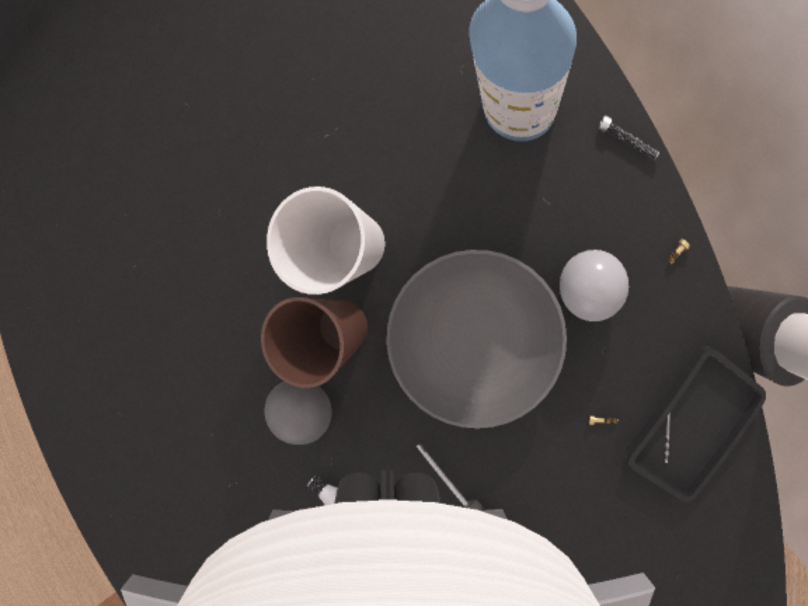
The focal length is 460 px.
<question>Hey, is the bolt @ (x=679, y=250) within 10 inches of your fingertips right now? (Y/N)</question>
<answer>N</answer>
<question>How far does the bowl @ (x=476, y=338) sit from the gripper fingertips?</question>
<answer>~12.0 inches</answer>
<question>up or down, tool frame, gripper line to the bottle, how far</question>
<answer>7.4 inches up</answer>
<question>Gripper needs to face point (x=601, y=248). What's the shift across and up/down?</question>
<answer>7.7 inches to the right; 3.0 inches up</answer>
